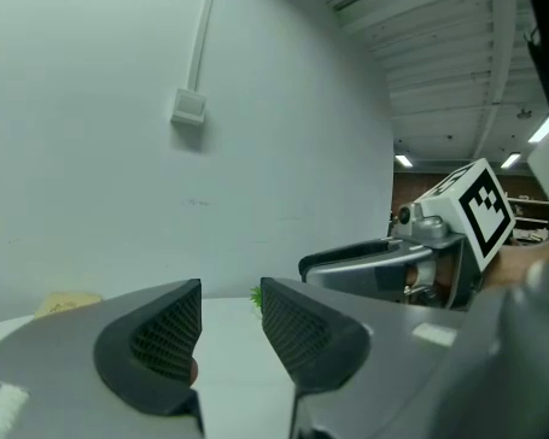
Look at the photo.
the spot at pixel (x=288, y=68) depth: 0.642 m
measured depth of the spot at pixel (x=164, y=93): 0.359 m
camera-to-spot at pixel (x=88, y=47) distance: 0.180 m
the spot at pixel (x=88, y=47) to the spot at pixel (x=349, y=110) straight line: 1.294 m
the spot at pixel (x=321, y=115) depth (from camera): 0.825 m
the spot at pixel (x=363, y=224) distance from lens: 1.331 m
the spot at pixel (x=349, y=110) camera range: 1.023 m
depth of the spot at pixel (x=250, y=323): 0.490 m
